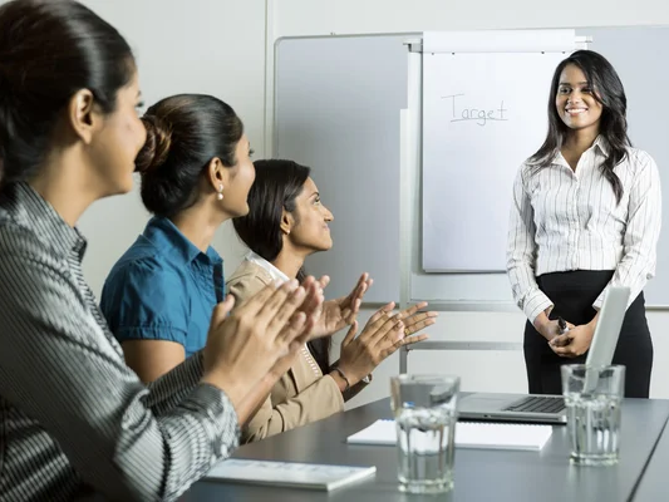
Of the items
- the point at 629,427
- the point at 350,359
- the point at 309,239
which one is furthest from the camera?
the point at 309,239

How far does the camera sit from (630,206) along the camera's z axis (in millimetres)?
2994

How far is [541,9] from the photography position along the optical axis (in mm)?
4006

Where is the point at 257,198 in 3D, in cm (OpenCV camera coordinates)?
(-21, -14, 265)

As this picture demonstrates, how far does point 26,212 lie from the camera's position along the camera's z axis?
1.15 meters

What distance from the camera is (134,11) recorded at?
4.41 metres

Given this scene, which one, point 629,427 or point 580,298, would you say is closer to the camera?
point 629,427

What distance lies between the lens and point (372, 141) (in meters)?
4.10

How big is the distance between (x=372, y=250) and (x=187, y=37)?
1272 mm

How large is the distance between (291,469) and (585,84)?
216 cm

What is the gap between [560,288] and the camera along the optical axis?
299 centimetres

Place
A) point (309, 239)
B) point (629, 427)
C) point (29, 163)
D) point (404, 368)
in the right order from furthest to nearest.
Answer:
point (404, 368) → point (309, 239) → point (629, 427) → point (29, 163)

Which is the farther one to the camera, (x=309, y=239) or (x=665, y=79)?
(x=665, y=79)

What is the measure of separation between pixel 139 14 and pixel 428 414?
12.0 ft

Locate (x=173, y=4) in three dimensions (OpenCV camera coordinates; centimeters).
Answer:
(-72, -110, 438)

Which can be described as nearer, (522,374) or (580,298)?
(580,298)

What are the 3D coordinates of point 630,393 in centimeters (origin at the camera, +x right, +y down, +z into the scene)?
(88, 42, 289)

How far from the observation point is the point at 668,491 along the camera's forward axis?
115 cm

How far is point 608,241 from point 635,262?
0.11 meters

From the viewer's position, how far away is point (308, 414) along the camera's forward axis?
76.7 inches

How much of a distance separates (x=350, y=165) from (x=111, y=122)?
2.91 metres

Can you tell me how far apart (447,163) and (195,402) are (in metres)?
2.79

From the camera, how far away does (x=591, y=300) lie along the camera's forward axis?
2953 millimetres
